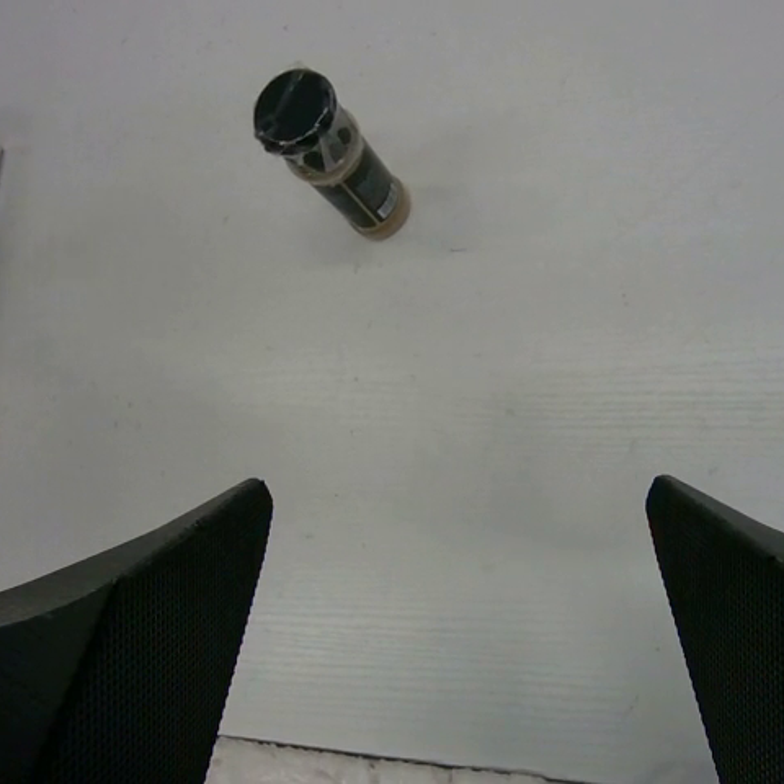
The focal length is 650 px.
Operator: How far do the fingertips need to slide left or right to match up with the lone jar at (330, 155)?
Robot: Left 0.061 meters
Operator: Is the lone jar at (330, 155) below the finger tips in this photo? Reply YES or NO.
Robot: NO
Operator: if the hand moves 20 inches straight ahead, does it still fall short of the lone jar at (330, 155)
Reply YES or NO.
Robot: NO
